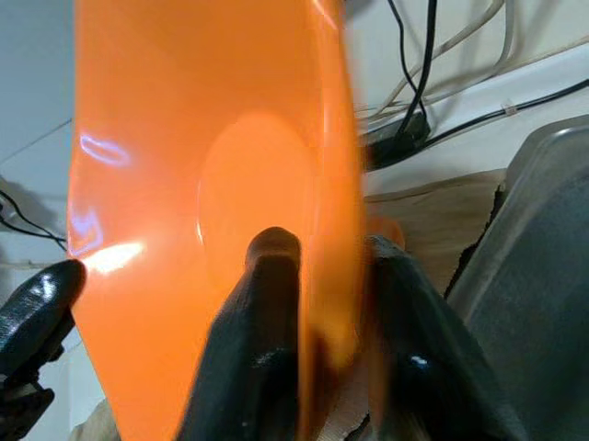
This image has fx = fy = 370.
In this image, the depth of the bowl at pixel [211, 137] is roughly 187 millimetres.
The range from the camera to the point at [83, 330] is 202 millimetres.
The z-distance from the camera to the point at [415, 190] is 378 millimetres.
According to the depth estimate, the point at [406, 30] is 420 millimetres from the camera.
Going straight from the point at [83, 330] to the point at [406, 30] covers 432 millimetres.
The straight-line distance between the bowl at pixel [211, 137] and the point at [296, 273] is 138 millimetres.
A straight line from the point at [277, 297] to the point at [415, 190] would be 344 millimetres long.
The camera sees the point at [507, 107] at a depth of 384 millimetres.
